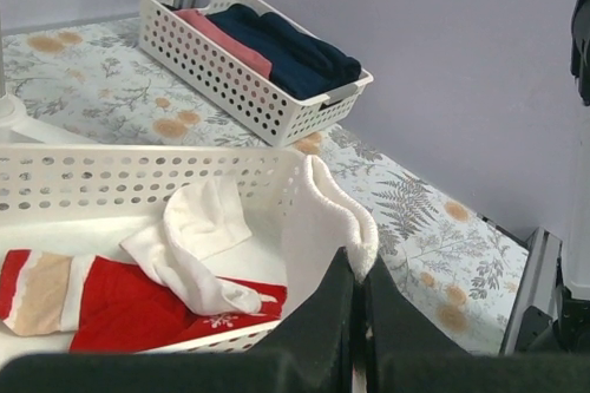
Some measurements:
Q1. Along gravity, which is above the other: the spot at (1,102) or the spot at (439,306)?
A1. It's the spot at (1,102).

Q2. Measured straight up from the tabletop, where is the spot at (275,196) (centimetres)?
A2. Its height is 2.4 cm.

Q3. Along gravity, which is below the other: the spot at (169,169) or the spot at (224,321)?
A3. The spot at (224,321) is lower.

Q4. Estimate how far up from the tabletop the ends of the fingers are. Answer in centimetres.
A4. The tips are 28.2 cm up.

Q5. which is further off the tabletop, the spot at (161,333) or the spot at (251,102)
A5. It's the spot at (251,102).

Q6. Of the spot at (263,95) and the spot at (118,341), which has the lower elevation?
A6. The spot at (118,341) is lower.

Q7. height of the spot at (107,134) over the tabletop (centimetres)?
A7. It's 0.0 cm up.

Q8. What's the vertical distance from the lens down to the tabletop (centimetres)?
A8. The camera is at 37.8 cm.

